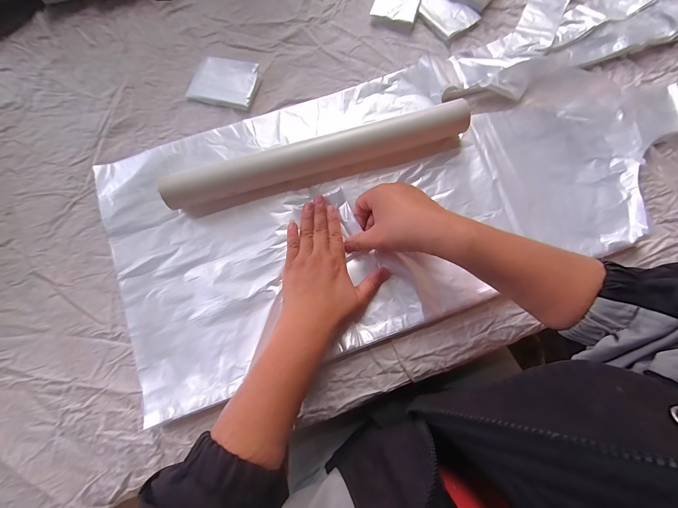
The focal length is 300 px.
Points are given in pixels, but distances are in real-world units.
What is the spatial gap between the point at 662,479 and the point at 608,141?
1.328 feet

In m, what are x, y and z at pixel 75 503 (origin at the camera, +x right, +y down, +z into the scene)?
(-0.268, 0.254, 0.301)

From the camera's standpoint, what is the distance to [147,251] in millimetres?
344

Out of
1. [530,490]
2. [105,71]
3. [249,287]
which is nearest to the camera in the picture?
[530,490]

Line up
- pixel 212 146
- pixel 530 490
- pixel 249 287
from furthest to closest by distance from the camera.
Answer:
pixel 212 146
pixel 249 287
pixel 530 490

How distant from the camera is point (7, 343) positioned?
328 millimetres

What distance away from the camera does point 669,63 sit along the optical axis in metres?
0.412

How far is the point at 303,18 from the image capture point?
1.420 ft

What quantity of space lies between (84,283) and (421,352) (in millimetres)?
395

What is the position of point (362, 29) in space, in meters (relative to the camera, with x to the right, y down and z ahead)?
(0.033, -0.324, 0.427)

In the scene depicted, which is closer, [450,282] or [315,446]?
[450,282]

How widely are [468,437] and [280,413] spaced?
14.5cm

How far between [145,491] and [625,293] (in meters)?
0.393

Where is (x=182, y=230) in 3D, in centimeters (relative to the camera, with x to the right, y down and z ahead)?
(-18.6, -2.9, 35.3)

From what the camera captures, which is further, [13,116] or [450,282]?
[13,116]

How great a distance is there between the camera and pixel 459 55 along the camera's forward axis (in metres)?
0.405

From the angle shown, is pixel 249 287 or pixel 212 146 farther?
pixel 212 146

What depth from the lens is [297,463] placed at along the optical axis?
0.395 meters

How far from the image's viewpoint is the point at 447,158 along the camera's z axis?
375 mm

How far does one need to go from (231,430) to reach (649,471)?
9.58 inches

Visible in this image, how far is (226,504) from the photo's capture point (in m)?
0.205

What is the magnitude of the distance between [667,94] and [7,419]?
863 mm

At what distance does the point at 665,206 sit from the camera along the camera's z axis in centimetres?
36.5
